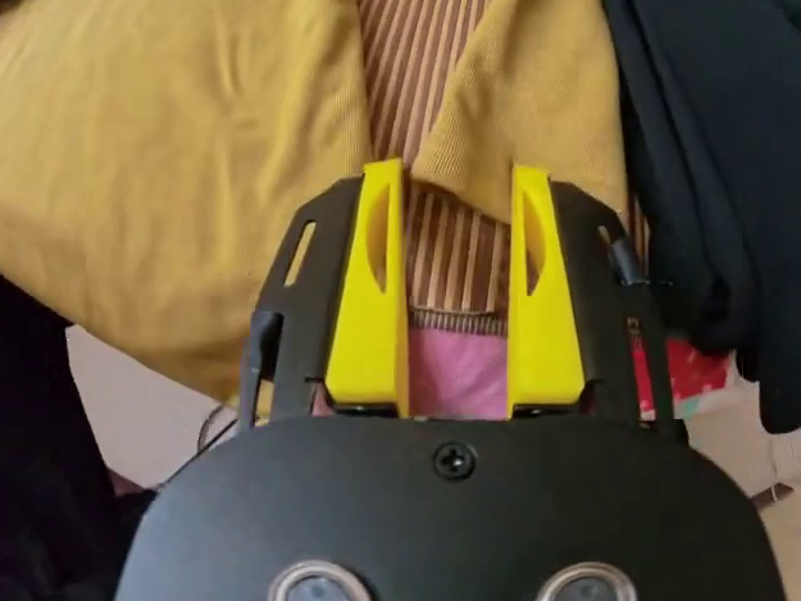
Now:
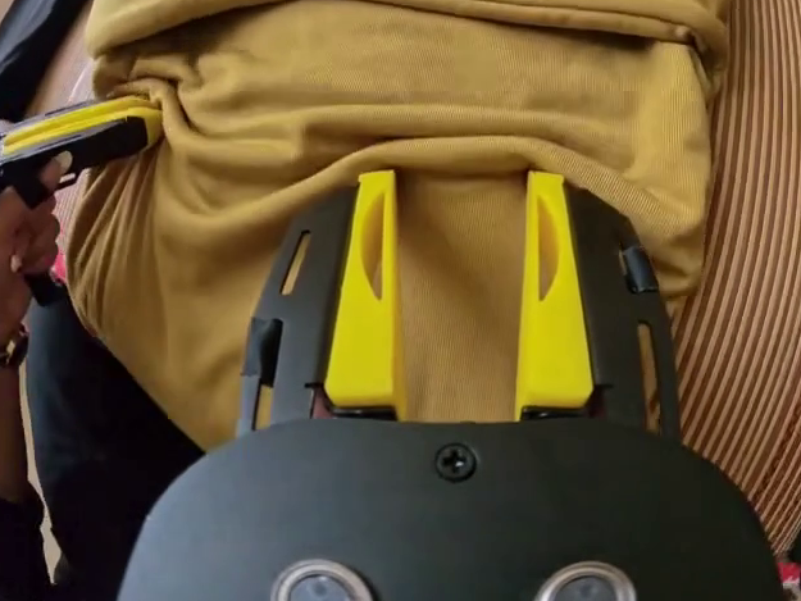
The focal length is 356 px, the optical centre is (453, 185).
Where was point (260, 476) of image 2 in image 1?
on the gripper
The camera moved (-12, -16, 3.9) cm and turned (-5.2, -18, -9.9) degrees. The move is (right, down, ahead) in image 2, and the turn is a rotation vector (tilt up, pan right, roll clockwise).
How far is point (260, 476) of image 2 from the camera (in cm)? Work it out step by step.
Match in image 1: it moves with the camera, so can't triangulate
Depth ≈ 3.9 cm
